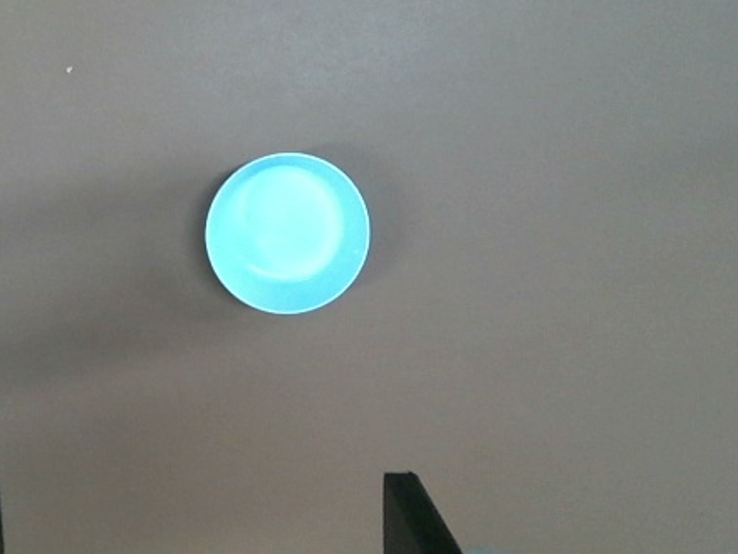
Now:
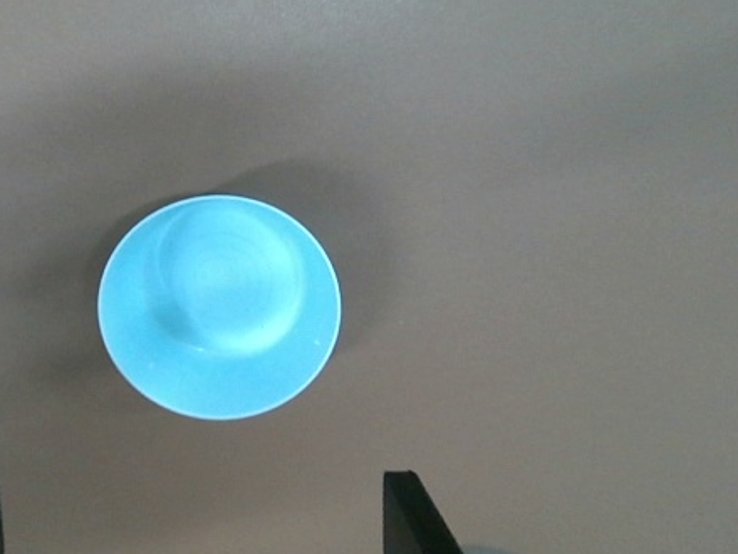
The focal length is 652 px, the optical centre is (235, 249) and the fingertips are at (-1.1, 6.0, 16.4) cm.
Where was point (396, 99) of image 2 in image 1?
[414, 106]
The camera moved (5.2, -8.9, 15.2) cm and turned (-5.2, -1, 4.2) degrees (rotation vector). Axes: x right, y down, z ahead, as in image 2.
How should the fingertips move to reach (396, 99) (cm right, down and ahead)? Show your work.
Match in image 1: (414, 106)
Lens distortion: small
Corrected for the turn = (414, 106) rotated by (5.2, 1, -4.2) degrees = (418, 28)
Parallax in y = 28 − 99 = -71 px
Pixels from centre = 28 − 249 = -221 px
Depth = (focal length × move down − pixels from centre × move ahead) ÷ parallax = (652 × (-8.9) − (-221) × 15.2) ÷ (-71) = (-5802.8 − (-3359.2)) ÷ (-71) = -2443.6 ÷ (-71) = 34.4 cm
Right of the camera = (x − centre x) × depth ÷ focal length = (396 − 235) × 34.4 ÷ 652 = 8.5 cm
Down from the camera = (y − centre y) × depth ÷ focal length = (99 − 249) × 34.4 ÷ 652 = -7.9 cm
From the fingertips = (right, down, depth) − fingertips = (8.5, -7.9, 34.4) − (-1.1, 6.0, 16.4) = (9.6, -13.9, 18.0) cm
Between the fingers? no
